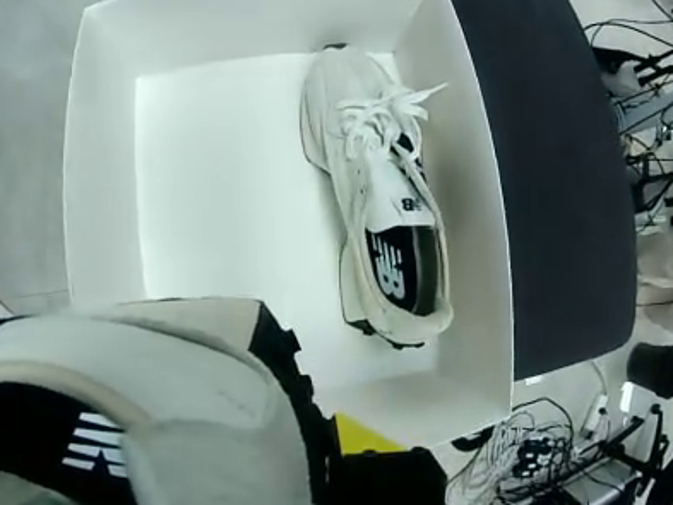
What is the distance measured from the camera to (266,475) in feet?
0.219

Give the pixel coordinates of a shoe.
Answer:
[105, 452]

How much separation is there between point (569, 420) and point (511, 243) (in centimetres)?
143.2

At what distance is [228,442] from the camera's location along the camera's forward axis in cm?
6.6

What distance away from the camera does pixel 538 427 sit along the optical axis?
1.226m

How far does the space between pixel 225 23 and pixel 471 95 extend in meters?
0.229

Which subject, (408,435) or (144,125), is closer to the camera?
(408,435)

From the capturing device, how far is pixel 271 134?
0.354m

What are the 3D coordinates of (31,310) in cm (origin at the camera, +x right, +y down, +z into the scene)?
(-35.8, 6.1, 30.9)

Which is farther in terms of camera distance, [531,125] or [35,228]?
[531,125]

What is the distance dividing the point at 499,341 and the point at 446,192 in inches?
5.63

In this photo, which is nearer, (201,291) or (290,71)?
(201,291)

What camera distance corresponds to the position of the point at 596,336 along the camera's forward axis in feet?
1.359

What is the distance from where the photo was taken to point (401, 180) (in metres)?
0.277

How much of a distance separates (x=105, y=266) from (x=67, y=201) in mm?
70

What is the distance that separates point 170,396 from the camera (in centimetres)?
6.9

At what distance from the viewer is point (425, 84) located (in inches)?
12.61

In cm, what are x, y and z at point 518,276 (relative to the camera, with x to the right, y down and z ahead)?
(21.8, 2.4, 39.3)
